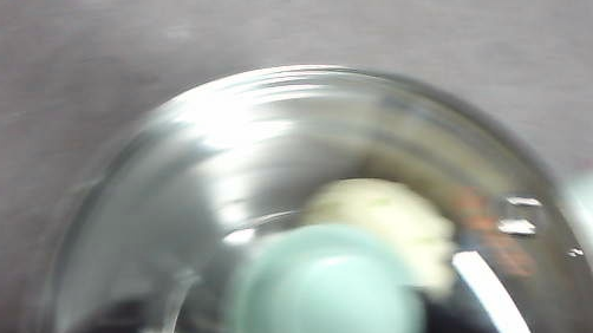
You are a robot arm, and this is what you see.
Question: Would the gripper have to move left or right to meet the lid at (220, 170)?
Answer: Left

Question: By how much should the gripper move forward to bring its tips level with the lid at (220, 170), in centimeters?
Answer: 4.7 centimeters

